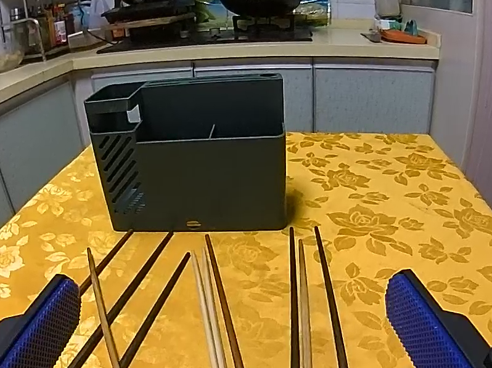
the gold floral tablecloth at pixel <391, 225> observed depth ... 41.7 centimeters
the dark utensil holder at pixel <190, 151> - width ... 20.7 centimeters
